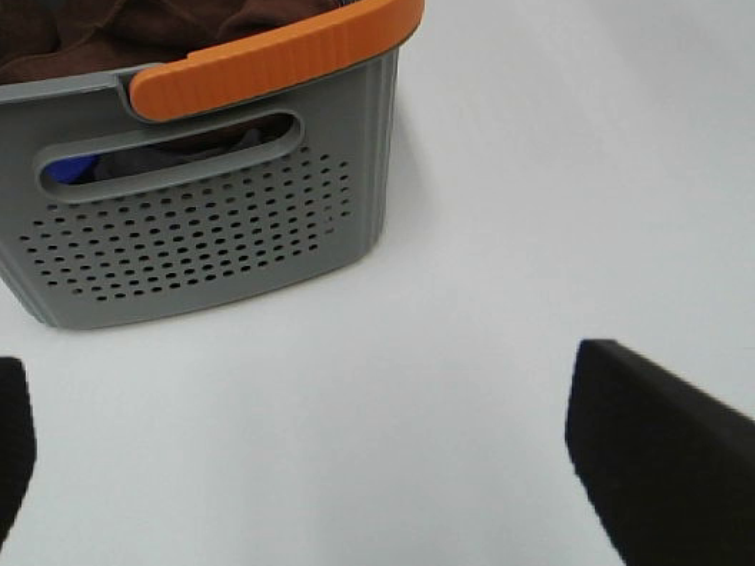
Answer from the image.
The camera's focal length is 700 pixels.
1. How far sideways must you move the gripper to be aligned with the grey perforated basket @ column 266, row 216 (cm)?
1.1 cm to the left
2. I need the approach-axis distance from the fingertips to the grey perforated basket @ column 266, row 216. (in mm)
about 249 mm
